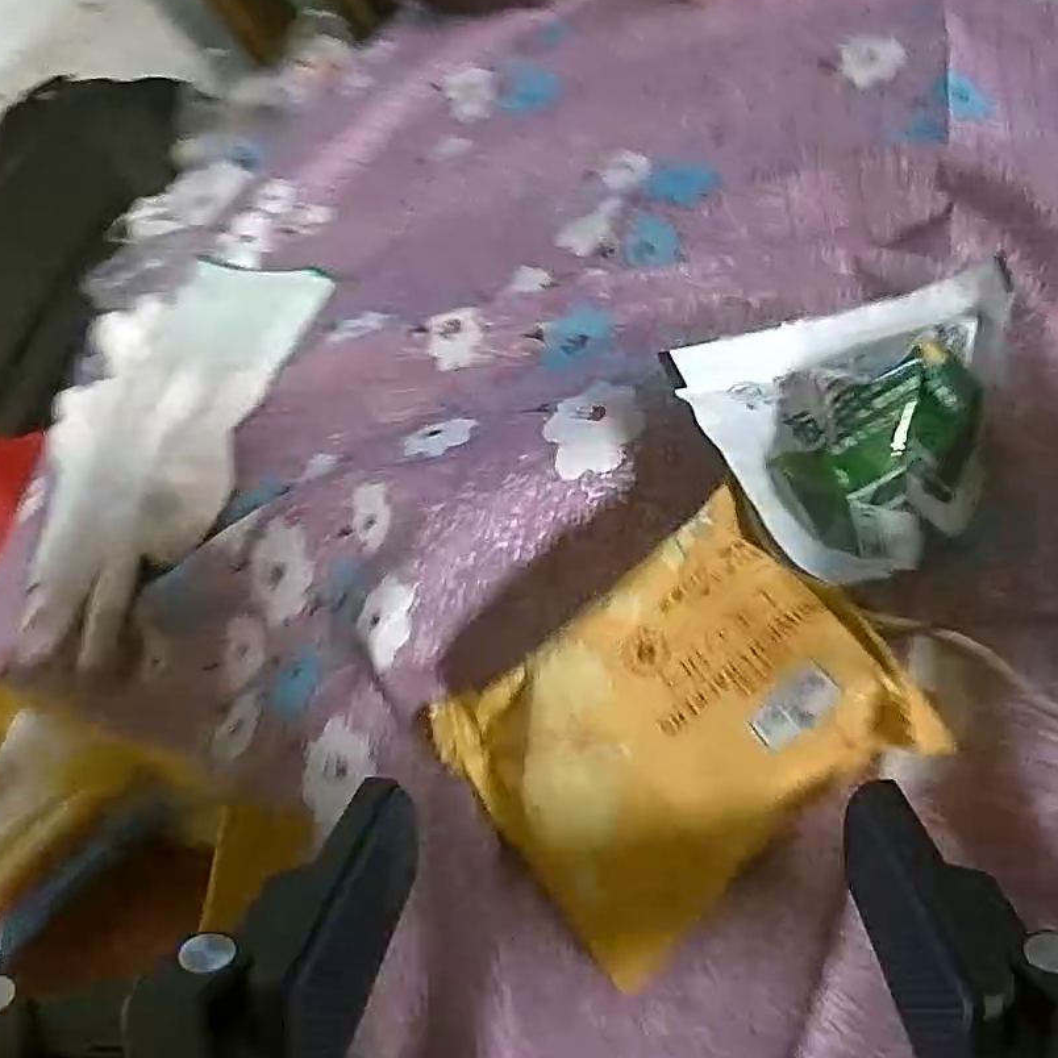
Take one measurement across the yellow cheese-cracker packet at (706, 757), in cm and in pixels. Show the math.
Actual span ≈ 4.8 cm
Endpoints: (591, 607), (769, 840)
Apparent span = √((769 - 591)² + (840 - 607)²) = 293 px
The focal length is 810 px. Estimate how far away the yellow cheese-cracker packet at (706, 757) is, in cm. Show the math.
Depth = focal length · actual span / apparent span = 810 · 4.8 / 293 = 13.3 cm
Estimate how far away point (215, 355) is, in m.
0.266
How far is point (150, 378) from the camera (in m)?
0.270
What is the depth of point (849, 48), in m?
0.225
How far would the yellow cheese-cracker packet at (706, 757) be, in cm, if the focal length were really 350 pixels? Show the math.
Depth = focal length · actual span / apparent span = 350 · 4.8 / 293 = 5.7 cm
